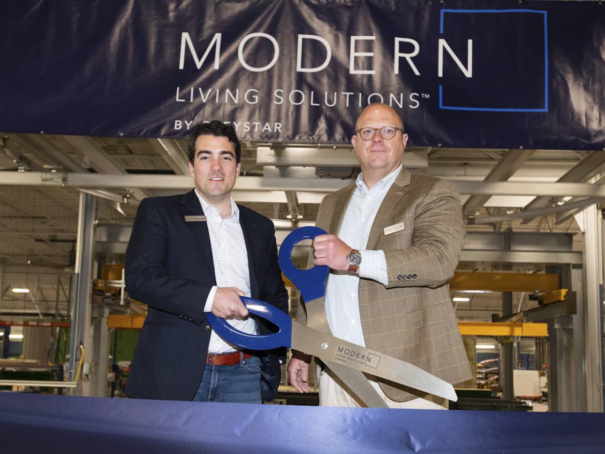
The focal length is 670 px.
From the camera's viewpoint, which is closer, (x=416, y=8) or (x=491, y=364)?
(x=416, y=8)

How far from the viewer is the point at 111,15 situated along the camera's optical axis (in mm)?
3339

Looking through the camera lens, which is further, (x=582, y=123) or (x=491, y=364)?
(x=491, y=364)

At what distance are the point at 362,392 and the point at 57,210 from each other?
13583 millimetres

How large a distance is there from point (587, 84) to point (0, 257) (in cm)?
1984

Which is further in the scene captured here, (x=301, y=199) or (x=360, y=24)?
(x=301, y=199)

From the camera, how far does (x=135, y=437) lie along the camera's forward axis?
1167 millimetres

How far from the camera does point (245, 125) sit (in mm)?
3268

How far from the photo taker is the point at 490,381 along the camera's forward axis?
17.8 meters

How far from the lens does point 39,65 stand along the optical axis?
329 centimetres

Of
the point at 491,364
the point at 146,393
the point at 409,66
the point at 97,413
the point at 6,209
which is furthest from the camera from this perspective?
the point at 491,364

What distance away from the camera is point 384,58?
3.27 metres

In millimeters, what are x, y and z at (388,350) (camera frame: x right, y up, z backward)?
(250, -356, -1931)

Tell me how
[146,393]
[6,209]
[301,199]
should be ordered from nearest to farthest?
[146,393] → [301,199] → [6,209]

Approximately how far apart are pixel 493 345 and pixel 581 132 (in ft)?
88.0

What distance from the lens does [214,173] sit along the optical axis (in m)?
2.01

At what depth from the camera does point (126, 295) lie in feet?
26.3

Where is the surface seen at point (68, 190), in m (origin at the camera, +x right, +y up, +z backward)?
(-4.29, 0.67, -12.19)

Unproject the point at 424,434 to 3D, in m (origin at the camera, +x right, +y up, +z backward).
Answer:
(0.21, -0.36, -1.15)

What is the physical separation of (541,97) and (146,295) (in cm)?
230

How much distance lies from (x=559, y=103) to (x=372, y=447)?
2.60m

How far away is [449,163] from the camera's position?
7880 mm

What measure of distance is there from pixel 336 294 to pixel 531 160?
583cm
